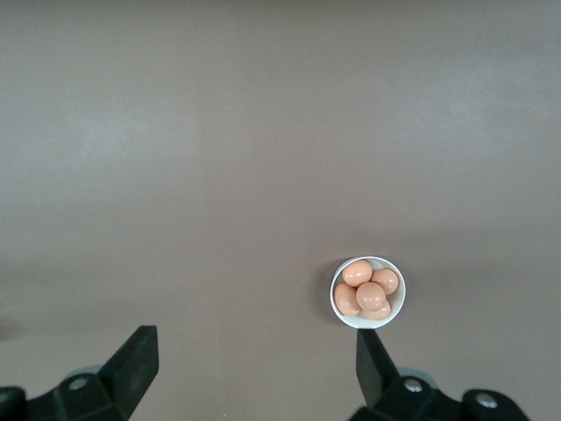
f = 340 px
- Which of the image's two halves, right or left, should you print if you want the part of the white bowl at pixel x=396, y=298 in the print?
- Right
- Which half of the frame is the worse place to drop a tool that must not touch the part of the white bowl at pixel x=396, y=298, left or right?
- Right
